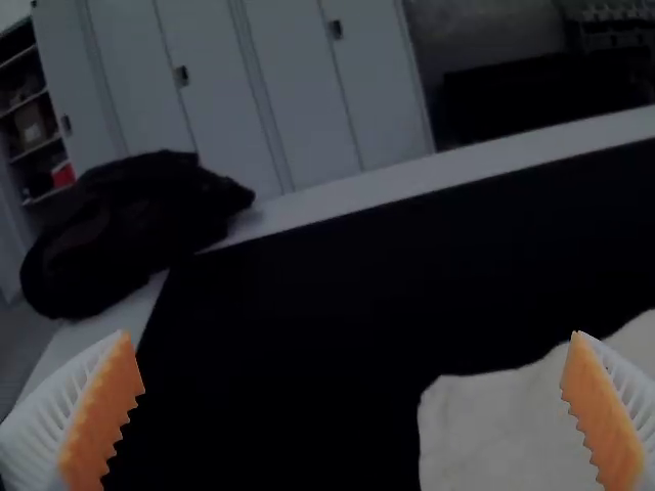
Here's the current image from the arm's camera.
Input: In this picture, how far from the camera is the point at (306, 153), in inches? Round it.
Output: 135 inches
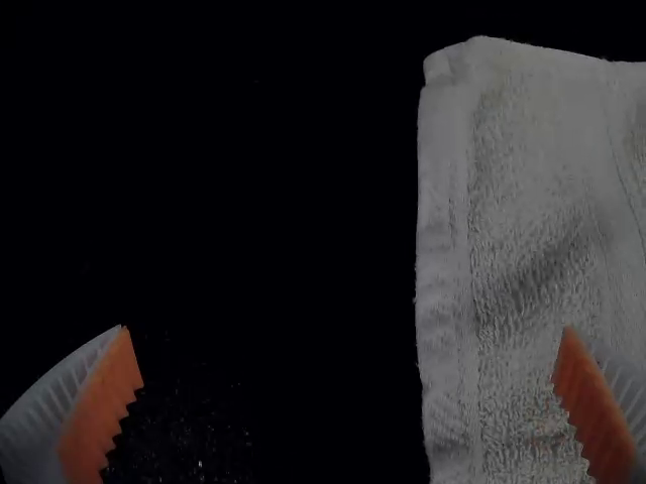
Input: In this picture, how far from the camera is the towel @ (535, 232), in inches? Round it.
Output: 7 inches
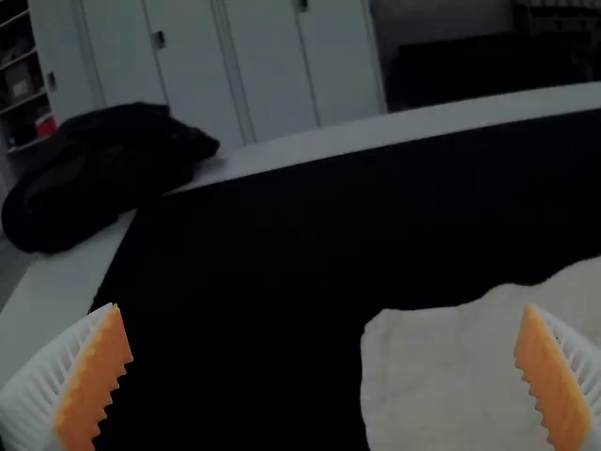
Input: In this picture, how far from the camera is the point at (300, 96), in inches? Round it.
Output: 131 inches
